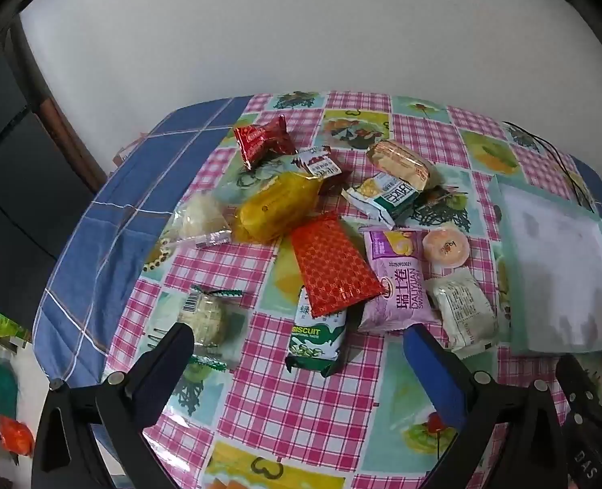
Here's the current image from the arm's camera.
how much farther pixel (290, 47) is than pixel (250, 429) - 239 mm
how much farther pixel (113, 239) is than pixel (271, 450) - 160 mm
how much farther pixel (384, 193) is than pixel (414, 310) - 71 mm
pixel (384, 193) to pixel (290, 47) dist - 407 mm
